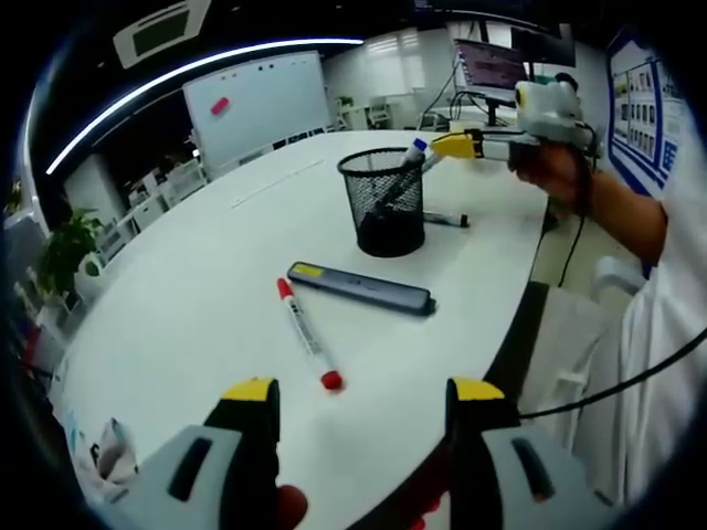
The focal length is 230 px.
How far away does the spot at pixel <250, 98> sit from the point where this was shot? approx. 958 mm
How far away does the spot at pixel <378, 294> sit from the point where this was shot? approx. 198 mm
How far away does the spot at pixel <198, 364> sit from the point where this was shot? approx. 179 mm
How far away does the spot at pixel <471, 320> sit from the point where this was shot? approx. 172 mm
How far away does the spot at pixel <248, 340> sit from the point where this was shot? approx. 196 mm
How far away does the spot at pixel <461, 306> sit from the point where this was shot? approx. 185 mm
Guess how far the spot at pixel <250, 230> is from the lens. approx. 372 mm
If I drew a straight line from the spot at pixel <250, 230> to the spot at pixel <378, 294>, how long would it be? approx. 286 mm
